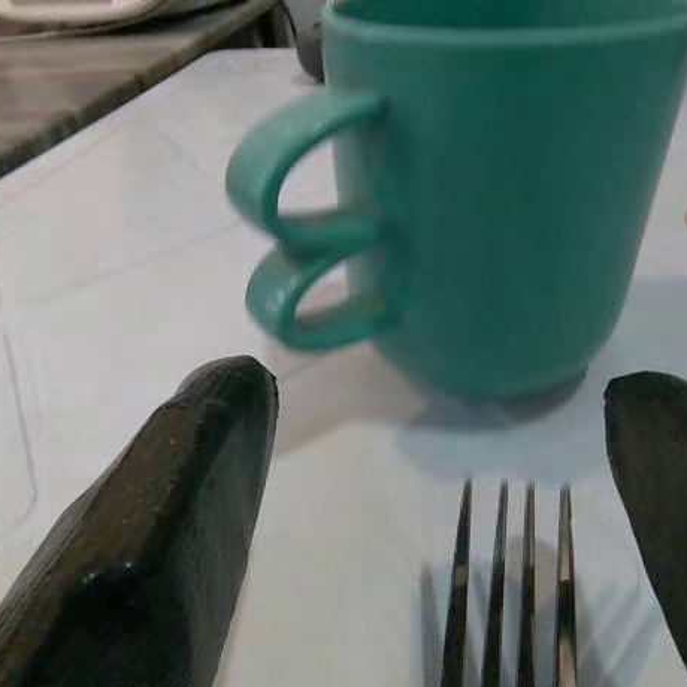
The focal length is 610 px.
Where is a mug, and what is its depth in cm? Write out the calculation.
Pixel: (504, 193)
Endpoints: (273, 112), (646, 215)
Apparent size = sqrt((646 - 273)**2 + (215 - 112)**2) = 387 px
Actual size ~ 8.7 cm
Distance = focal length * actual size / apparent size = 610 * 8.7 / 387 = 13.7 cm
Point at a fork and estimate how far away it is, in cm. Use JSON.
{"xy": [527, 635], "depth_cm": 12.0}
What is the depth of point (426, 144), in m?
0.122
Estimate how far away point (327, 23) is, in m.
0.129
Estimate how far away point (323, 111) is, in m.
0.119
